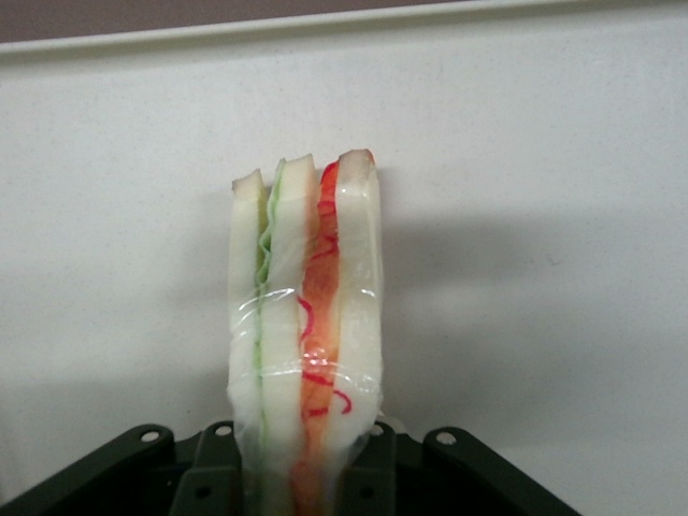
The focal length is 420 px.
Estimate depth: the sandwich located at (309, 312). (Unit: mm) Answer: I'd say 118 millimeters.
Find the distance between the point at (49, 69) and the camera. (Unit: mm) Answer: Around 166 millimeters.
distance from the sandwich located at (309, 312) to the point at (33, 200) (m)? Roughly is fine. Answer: Close to 0.14 meters.
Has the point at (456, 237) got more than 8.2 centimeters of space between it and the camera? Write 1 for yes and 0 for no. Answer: 1
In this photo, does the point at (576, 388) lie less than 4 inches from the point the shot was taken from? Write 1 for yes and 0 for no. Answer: 0
